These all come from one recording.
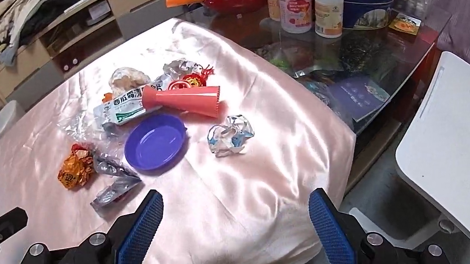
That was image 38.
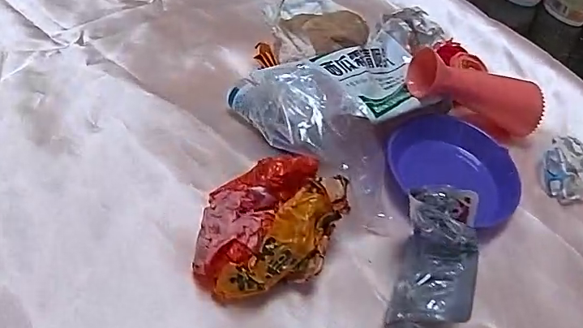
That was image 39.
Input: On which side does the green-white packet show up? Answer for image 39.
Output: right
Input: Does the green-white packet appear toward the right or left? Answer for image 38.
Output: left
